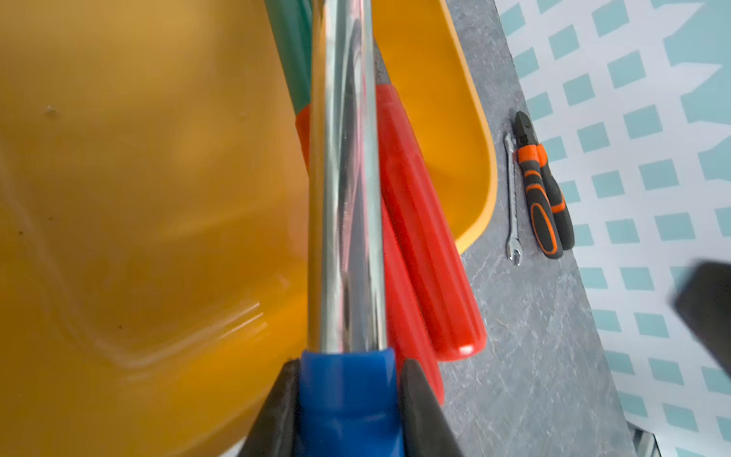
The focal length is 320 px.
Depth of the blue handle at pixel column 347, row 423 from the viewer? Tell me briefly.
Depth: 7.8 cm.
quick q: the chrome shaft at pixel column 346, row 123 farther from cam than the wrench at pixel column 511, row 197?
no
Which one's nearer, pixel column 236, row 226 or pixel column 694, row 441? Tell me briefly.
Pixel column 236, row 226, I think.
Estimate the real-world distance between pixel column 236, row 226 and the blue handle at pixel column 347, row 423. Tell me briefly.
Around 12.3 cm.
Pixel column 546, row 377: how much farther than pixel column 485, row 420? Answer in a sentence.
Depth difference is 6.6 cm.
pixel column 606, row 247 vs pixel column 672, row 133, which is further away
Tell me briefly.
Pixel column 606, row 247.
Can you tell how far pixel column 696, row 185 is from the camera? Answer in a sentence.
I'd say 37.3 cm.
